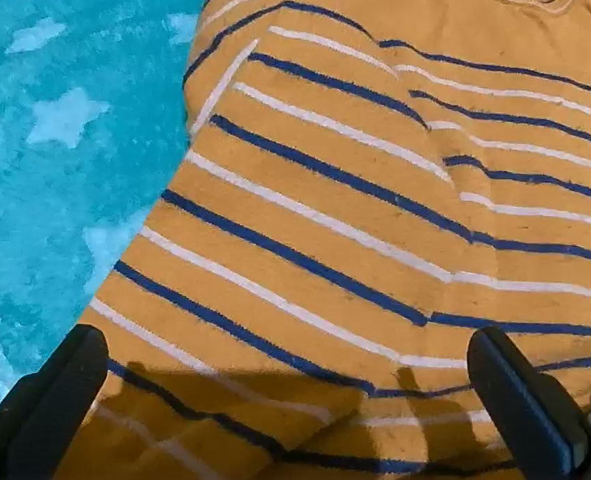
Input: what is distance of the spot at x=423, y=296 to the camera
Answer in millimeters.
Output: 175 millimeters.
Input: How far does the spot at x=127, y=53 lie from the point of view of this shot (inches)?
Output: 10 inches.
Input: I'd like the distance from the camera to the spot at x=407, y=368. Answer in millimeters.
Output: 164 millimeters.
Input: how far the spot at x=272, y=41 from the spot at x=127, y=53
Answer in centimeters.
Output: 11 centimeters.
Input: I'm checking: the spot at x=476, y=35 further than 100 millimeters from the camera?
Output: Yes.
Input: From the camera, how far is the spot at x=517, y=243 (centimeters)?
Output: 18 centimeters.
